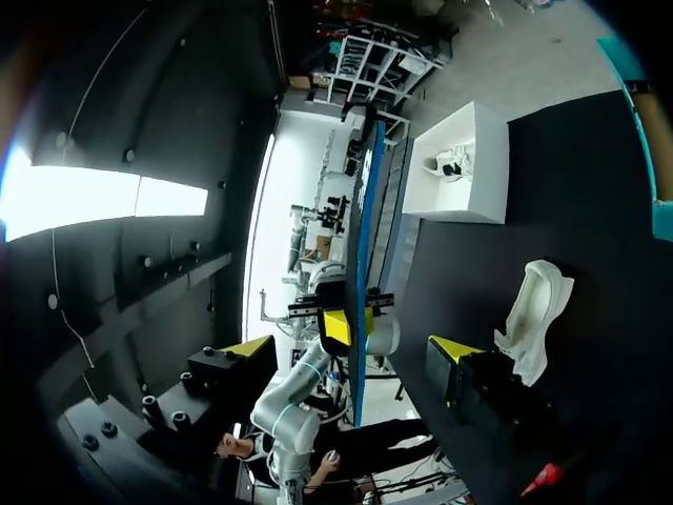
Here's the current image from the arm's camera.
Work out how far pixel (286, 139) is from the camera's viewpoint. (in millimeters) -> 4223 millimeters
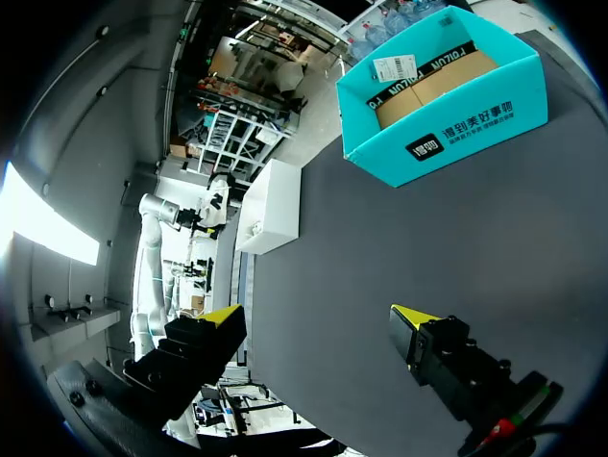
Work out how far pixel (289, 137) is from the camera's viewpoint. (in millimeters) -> 3280 millimeters
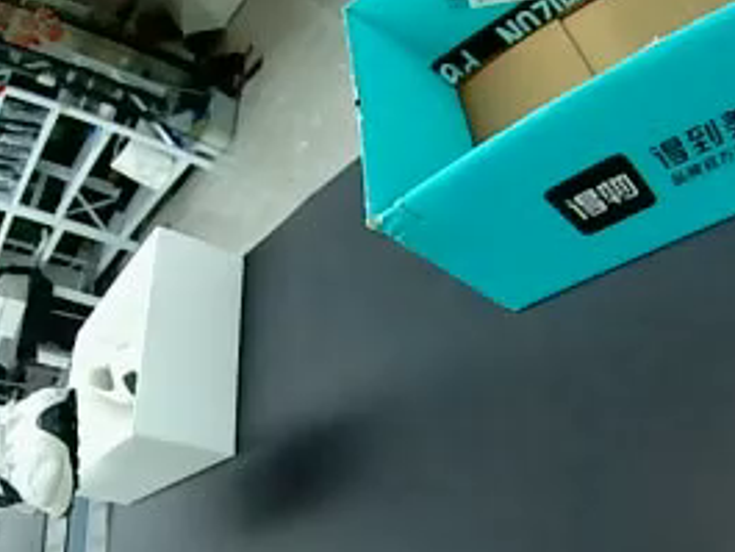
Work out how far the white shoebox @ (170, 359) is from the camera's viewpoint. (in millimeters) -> 679 millimeters
